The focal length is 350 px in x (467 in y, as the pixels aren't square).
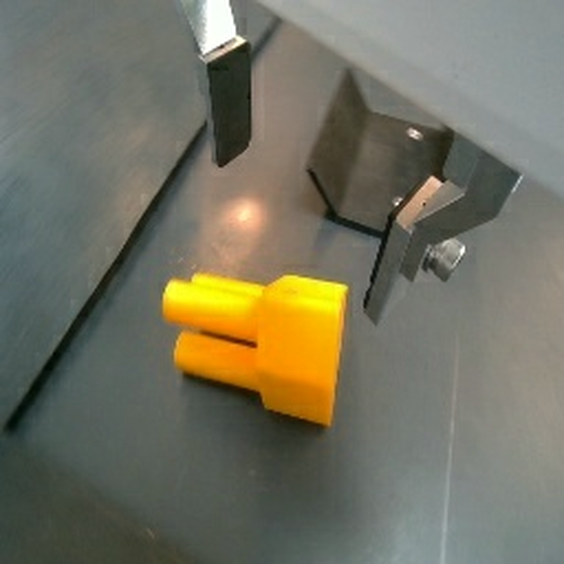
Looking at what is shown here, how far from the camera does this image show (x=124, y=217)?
26.9 cm

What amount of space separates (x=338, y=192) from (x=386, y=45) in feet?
0.73

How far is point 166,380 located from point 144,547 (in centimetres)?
7.6

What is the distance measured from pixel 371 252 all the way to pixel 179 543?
0.20 meters

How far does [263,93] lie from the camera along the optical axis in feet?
1.23

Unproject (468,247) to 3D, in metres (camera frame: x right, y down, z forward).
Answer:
(0.153, -0.022, 0.272)

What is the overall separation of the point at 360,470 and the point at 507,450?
0.291 feet

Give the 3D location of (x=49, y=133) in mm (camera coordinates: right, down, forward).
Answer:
(-161, -81, 243)

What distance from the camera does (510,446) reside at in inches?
7.98

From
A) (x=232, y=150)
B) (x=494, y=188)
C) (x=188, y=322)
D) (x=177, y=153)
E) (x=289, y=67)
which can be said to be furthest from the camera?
(x=289, y=67)

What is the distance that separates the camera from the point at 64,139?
0.819 ft

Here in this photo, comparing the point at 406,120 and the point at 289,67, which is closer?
the point at 406,120

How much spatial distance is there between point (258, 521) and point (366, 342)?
0.11 m

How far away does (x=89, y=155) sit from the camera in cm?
26.0

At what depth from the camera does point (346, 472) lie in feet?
0.65

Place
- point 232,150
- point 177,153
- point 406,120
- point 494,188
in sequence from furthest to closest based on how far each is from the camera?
point 406,120
point 177,153
point 232,150
point 494,188

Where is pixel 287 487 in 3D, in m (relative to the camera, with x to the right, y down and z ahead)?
(0.007, 0.086, 0.194)

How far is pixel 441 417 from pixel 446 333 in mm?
47

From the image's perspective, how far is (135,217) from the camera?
0.28 meters

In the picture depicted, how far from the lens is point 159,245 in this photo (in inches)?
10.95

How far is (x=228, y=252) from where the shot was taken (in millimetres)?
274

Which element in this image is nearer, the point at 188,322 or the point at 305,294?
the point at 305,294

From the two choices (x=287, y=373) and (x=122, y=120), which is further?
(x=122, y=120)
